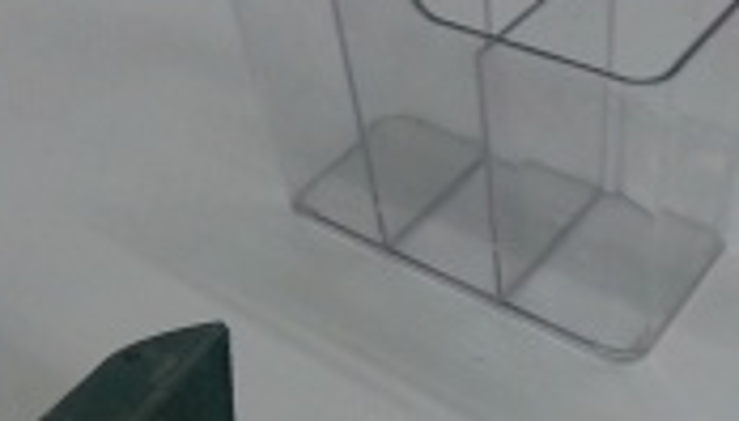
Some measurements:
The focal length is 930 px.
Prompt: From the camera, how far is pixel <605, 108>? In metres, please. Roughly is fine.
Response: 0.19

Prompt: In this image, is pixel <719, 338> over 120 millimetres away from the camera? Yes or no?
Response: Yes

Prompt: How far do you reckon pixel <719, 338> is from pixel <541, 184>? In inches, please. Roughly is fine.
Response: 3

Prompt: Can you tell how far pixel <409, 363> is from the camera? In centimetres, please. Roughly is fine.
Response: 24

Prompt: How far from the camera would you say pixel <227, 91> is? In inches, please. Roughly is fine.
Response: 14

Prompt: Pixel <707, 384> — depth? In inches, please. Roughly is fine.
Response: 9

